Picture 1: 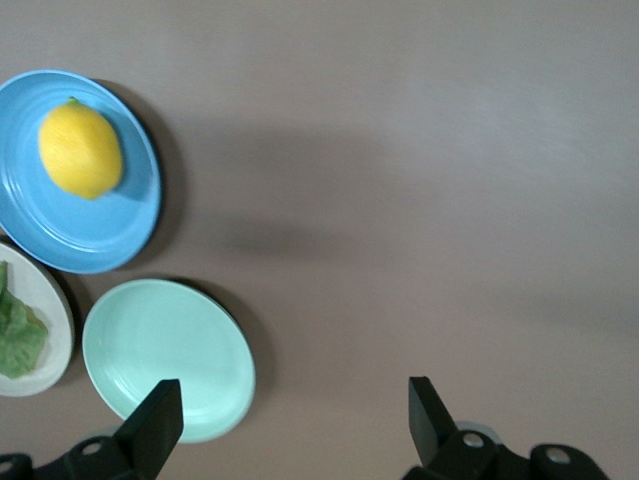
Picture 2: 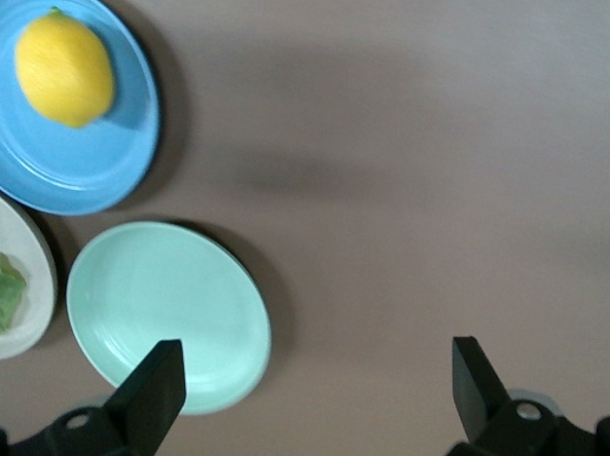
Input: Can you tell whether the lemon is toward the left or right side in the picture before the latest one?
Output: Left
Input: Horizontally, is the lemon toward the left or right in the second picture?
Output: Left
